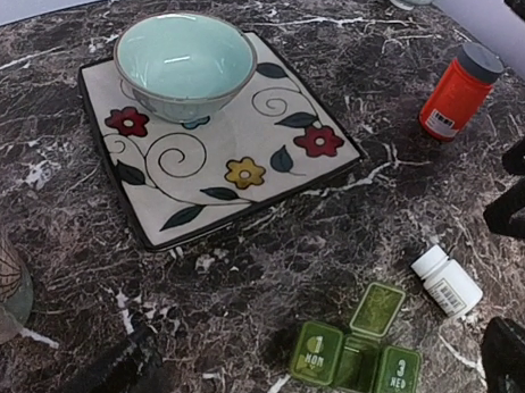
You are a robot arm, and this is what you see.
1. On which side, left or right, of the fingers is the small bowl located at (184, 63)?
Left.
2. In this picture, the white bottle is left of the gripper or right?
Right.
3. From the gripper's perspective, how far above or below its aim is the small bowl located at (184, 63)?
1.8 cm up.
